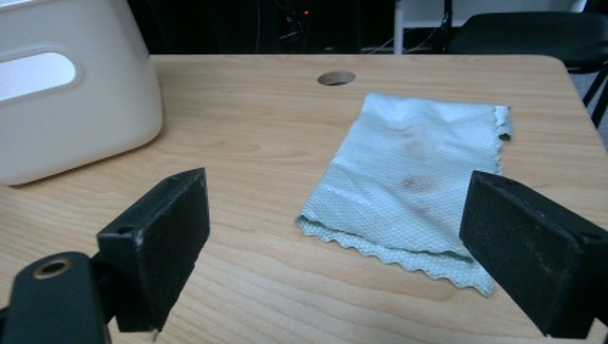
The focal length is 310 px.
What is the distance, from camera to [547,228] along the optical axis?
64 millimetres

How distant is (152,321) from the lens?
6.5 cm

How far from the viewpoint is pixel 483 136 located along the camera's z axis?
0.254 metres

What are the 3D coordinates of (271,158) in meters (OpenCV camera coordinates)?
(-0.029, -0.012, 0.287)

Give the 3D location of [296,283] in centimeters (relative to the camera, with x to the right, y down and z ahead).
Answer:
(-0.4, 6.5, 18.3)

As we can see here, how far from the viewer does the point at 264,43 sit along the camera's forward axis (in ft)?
5.016

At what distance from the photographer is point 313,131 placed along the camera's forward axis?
0.312 metres

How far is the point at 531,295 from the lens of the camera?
2.70 inches

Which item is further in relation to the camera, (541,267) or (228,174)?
(228,174)

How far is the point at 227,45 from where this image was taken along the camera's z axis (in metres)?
1.507

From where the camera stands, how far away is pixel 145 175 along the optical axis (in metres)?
0.293

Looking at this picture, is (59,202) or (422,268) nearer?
(422,268)

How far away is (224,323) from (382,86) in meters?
0.302

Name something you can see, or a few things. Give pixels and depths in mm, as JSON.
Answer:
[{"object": "cloth", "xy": [412, 178], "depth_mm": 233}]

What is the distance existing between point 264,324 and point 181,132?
251 millimetres

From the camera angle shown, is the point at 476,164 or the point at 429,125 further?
the point at 429,125

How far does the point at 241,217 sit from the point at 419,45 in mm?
1992

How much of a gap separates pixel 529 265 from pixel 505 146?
21.9cm
